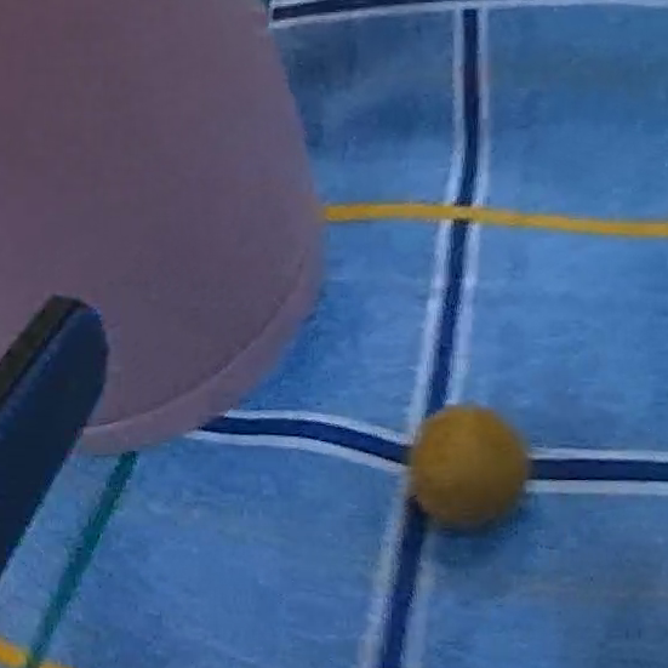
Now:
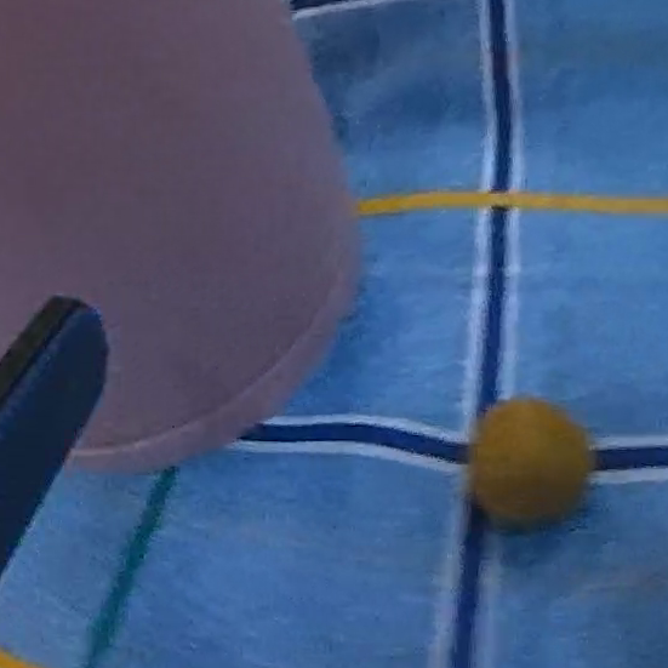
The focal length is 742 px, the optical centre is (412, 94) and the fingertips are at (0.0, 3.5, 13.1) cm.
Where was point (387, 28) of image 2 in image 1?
[365, 42]
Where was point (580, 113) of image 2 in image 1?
[548, 133]
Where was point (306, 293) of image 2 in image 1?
[268, 294]
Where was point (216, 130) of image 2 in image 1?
[190, 134]
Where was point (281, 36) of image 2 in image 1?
[260, 45]
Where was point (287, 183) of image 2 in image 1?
[258, 187]
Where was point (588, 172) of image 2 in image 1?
[553, 192]
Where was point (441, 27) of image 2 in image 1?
[417, 43]
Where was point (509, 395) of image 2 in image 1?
[456, 402]
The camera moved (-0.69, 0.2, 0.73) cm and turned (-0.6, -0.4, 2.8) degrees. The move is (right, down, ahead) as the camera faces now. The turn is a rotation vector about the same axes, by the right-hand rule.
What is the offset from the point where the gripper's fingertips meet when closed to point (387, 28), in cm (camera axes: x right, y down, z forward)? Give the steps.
In image 1: (365, 42)
Lens distortion: small
Without the rotation = (365, 42) rotated by (0.6, 0.4, -2.8) degrees = (367, 36)
Disparity in x = 367 - 387 = -20 px
Pixels from centre = 367 - 412 = -45 px
Depth = (focal length * move right - pixels from centre * move ahead) / disparity = (742 * (-0.69) - (-45) * 0.73) / (-20) = (-511.98 - (-32.85)) / (-20) = -479.13 / (-20) = 24.0 cm
Right of the camera = (x - centre x) * depth / focal length = (387 - 412) * 24.0 / 742 = -0.8 cm
Down from the camera = (y - centre y) * depth / focal length = (28 - 94) * 24.0 / 742 = -2.1 cm
Offset = (right, down, depth) - fingertips = (-0.8, -2.1, 24.0) - (0.0, 3.5, 13.1) = (-0.8, -5.6, 10.9) cm
Between the fingers? no
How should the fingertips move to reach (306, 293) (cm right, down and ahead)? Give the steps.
In image 1: (268, 294)
Lens distortion: small
Without the rotation = (268, 294) rotated by (0.6, 0.4, -2.8) degrees = (283, 292)
Disparity in x = 283 - 306 = -23 px
Pixels from centre = 283 - 412 = -129 px
Depth = (focal length * move right - pixels from centre * move ahead) / disparity = (742 * (-0.69) - (-129) * 0.73) / (-23) = (-511.98 - (-94.17)) / (-23) = -417.81 / (-23) = 18.2 cm
Right of the camera: about -2.7 cm
Down from the camera: about 5.1 cm
Offset = (right, down, depth) - fingertips = (-2.7, 5.1, 18.2) - (0.0, 3.5, 13.1) = (-2.7, 1.6, 5.1) cm
Between the fingers? no
